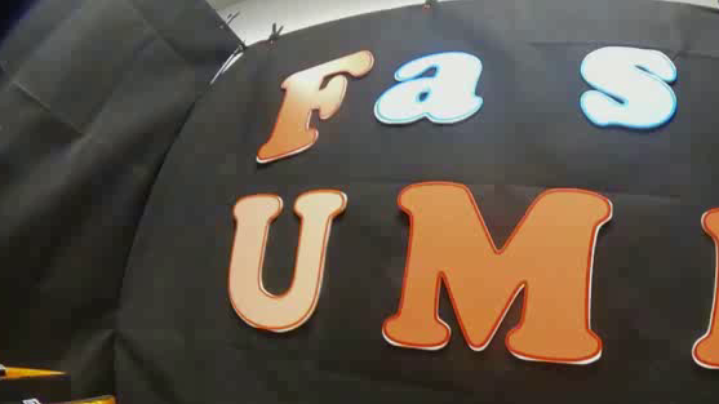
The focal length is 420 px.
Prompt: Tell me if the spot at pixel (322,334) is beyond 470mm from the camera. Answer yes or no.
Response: yes

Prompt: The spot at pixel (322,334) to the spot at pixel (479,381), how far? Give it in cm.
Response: 27.5cm

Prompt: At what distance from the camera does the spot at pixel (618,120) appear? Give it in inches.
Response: 23.7in

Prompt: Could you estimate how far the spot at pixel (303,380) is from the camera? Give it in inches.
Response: 25.3in

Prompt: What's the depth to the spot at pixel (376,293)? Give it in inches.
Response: 25.1in

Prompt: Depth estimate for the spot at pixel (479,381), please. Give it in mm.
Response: 511mm

